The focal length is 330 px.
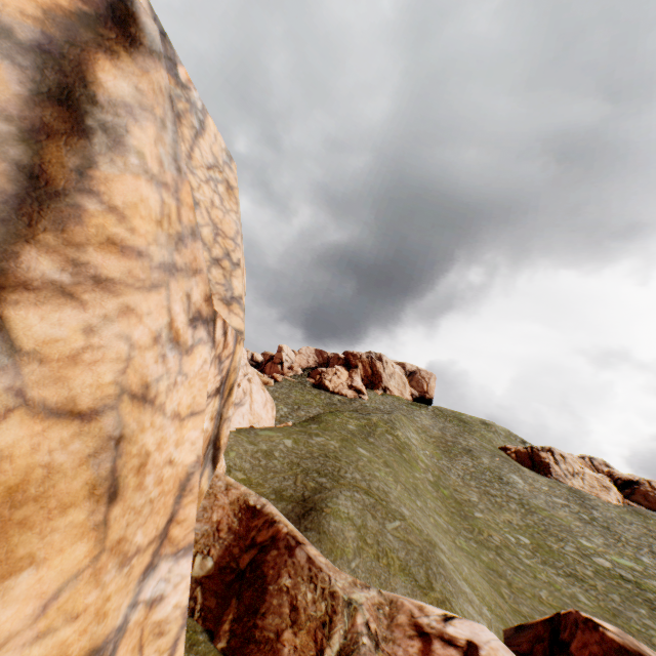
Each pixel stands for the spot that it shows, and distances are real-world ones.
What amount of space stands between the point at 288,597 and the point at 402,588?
528 cm

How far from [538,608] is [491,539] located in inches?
293

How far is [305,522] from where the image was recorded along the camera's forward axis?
1449cm

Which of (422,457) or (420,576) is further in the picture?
(422,457)

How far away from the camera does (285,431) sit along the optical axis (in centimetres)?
2762

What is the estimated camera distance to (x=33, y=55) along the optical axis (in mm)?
2688

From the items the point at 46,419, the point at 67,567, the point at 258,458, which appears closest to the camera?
the point at 46,419

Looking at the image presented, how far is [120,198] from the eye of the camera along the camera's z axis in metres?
3.37

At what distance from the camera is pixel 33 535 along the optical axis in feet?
9.48

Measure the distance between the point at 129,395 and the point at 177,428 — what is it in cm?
135

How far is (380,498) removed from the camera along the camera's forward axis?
18312 mm

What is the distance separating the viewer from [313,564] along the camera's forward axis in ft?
34.5

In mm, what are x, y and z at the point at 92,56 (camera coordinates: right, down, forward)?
(-2184, -2517, 3045)

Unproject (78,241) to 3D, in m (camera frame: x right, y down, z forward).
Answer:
(-2.34, -0.81, 3.08)

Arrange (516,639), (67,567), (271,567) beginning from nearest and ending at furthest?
(67,567) → (271,567) → (516,639)

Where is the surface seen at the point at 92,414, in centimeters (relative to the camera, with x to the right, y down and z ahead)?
(-238, 88, 332)

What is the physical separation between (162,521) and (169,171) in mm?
4761

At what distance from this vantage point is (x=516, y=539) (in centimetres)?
2602

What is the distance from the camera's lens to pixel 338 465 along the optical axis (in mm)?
21750

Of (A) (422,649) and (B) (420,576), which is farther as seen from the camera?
(B) (420,576)

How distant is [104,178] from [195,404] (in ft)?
11.2

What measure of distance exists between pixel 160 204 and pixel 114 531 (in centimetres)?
379

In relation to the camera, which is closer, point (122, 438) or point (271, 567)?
point (122, 438)
